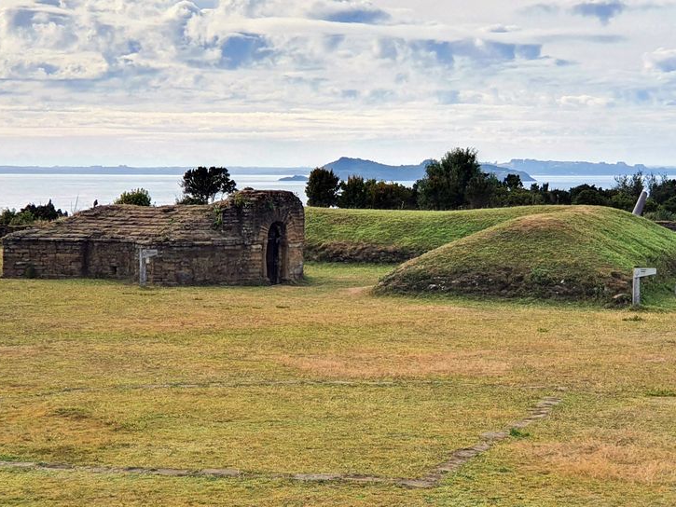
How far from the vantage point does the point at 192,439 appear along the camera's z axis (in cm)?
1055

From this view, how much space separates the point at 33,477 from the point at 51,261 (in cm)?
2223

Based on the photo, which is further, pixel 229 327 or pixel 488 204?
pixel 488 204

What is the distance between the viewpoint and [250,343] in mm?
17932

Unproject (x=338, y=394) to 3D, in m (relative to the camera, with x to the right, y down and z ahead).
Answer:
(0.01, 1.80, 13.24)

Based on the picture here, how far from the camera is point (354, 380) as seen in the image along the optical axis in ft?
47.0

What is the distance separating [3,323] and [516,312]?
1065 centimetres

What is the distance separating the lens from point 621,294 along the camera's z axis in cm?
2382

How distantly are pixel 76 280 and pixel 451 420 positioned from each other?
64.3ft

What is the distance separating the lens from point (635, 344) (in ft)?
59.6

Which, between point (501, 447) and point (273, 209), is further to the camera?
point (273, 209)

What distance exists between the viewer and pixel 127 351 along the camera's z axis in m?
16.8

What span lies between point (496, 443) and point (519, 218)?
66.7 ft

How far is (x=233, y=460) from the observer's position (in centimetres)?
962

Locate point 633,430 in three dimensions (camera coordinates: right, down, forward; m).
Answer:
(3.19, 1.91, 11.13)

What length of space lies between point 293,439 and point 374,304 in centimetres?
1374

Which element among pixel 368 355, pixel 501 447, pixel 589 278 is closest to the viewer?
pixel 501 447

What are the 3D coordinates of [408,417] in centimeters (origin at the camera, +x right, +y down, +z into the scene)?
(81, 187, 1177)

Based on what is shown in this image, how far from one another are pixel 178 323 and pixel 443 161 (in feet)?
126

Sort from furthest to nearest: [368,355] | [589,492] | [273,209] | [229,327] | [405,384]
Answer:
[273,209] > [229,327] > [368,355] > [405,384] > [589,492]

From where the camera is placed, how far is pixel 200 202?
51552mm

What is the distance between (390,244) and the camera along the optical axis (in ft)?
115

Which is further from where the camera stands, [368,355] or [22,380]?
[368,355]
